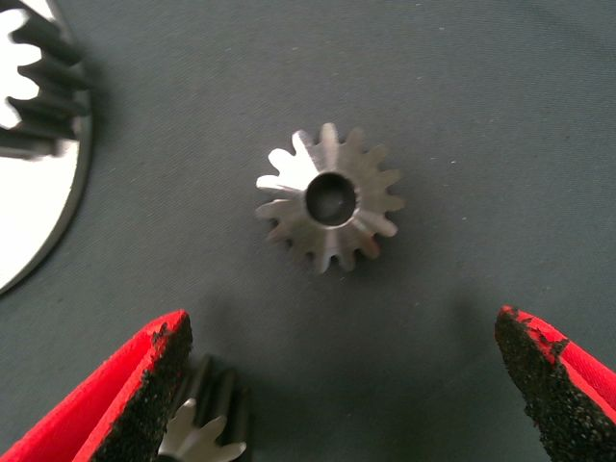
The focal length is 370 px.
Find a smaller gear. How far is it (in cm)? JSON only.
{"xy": [330, 206], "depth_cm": 11.9}
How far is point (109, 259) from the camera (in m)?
0.124
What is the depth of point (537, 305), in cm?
14.0
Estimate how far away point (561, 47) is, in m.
0.129
